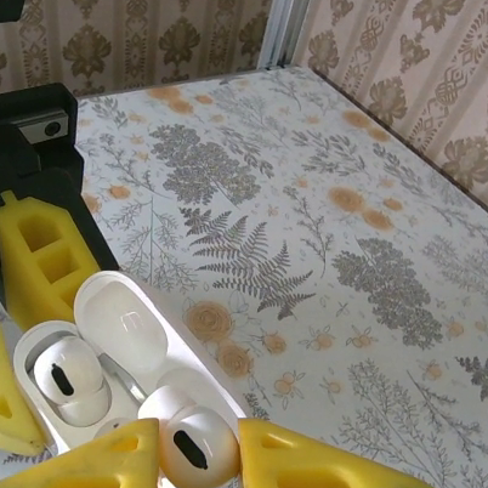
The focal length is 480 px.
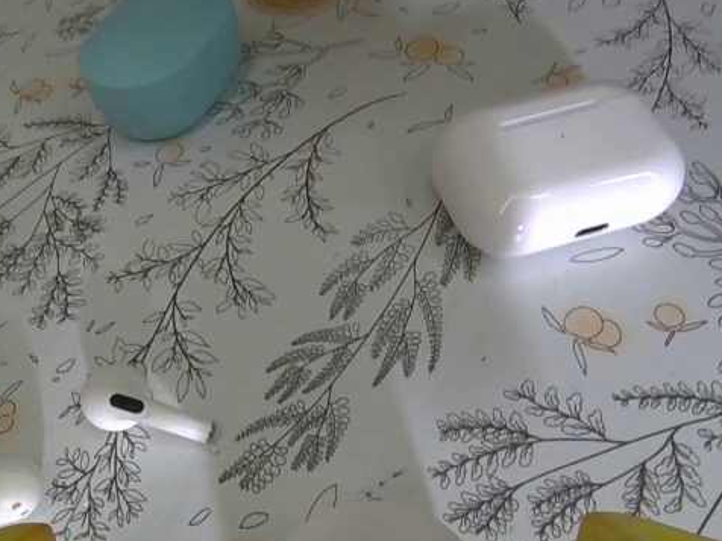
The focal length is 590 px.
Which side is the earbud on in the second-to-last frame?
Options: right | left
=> left
